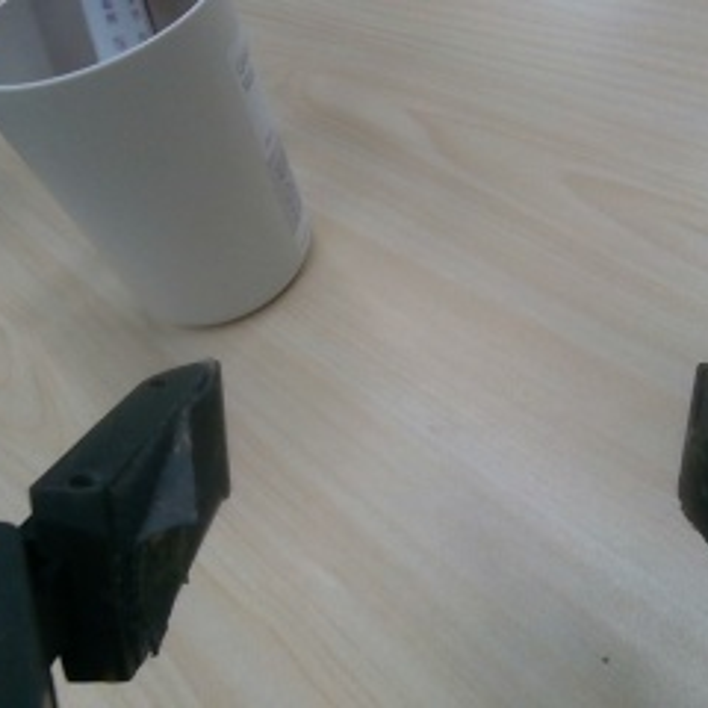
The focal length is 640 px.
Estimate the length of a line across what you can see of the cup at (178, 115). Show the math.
Real span ≈ 6.8 cm
Opposite edges: (67, 208), (248, 57)
Span in pixels = sqrt((248 - 67)^2 + (208 - 57)^2) = 236 px
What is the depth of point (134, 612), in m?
0.069
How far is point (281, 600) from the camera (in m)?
0.168
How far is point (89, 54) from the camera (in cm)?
19.7
